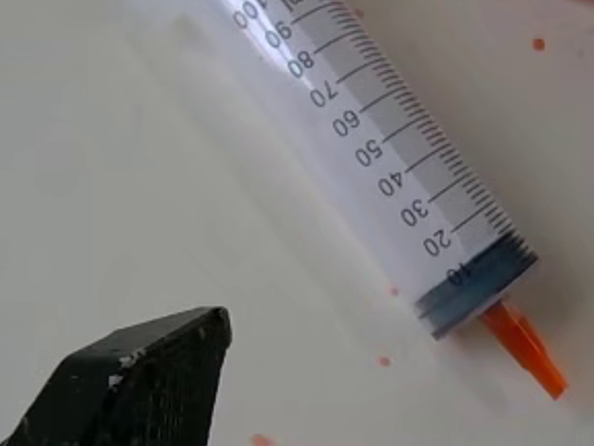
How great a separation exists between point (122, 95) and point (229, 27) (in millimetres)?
36

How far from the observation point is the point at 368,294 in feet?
0.759

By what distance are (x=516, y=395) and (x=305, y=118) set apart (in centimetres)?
10.0

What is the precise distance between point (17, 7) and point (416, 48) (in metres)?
0.118

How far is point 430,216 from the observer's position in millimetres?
218

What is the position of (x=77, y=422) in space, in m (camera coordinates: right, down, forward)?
(-0.018, 0.017, 0.070)

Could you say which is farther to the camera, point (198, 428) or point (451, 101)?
point (451, 101)

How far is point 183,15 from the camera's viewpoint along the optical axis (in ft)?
0.827

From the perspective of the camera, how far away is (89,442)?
2.67 inches

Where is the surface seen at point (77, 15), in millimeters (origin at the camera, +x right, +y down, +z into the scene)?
(-61, -58, 243)

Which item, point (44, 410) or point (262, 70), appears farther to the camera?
point (262, 70)

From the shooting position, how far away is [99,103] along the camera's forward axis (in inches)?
9.25

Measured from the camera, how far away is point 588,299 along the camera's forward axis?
244mm

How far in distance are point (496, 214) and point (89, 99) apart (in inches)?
4.57

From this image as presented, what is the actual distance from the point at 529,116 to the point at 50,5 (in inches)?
5.86

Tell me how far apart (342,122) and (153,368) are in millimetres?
154

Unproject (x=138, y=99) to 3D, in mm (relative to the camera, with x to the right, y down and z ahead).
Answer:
(-43, -34, 238)

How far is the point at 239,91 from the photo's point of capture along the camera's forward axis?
0.810 ft

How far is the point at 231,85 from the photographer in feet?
0.811

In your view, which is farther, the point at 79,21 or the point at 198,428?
the point at 79,21

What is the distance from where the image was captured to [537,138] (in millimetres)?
263
